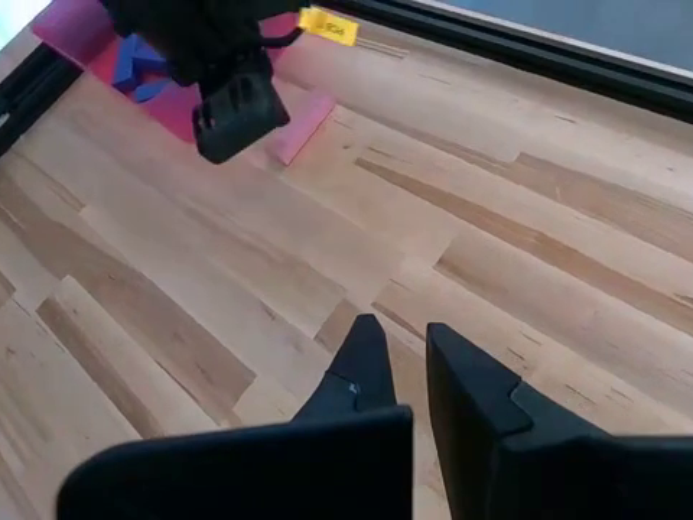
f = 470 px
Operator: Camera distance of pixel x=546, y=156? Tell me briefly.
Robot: About 335 mm from the camera.
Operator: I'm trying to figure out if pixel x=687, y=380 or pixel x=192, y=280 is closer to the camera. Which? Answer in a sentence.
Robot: Pixel x=687, y=380 is closer to the camera.
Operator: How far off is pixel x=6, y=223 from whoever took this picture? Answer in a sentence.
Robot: Pixel x=6, y=223 sits about 521 mm away.
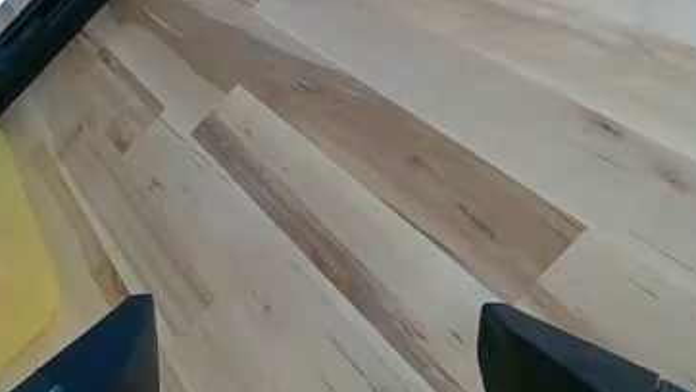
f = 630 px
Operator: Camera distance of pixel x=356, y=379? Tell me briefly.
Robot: About 260 mm from the camera.
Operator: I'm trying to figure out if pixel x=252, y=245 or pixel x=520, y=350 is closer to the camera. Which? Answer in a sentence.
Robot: Pixel x=520, y=350 is closer to the camera.
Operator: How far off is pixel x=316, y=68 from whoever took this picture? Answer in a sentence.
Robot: Pixel x=316, y=68 sits about 369 mm away.
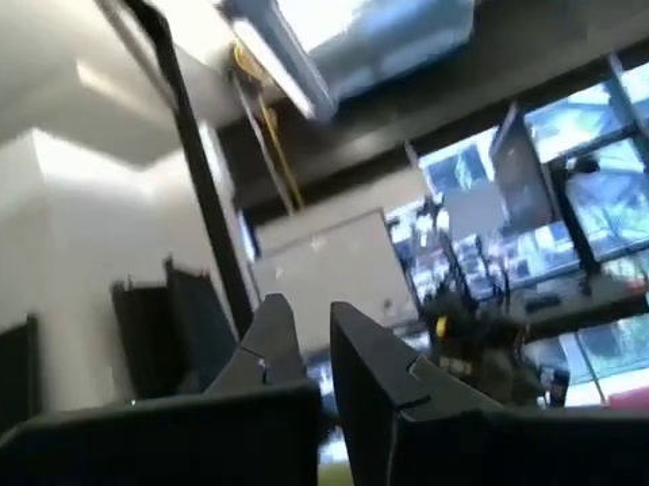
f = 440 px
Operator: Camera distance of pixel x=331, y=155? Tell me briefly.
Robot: About 3800 mm from the camera.
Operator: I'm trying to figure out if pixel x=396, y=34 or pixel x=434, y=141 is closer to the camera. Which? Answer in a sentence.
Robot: Pixel x=396, y=34 is closer to the camera.
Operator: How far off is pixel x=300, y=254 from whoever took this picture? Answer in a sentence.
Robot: Pixel x=300, y=254 sits about 3683 mm away.
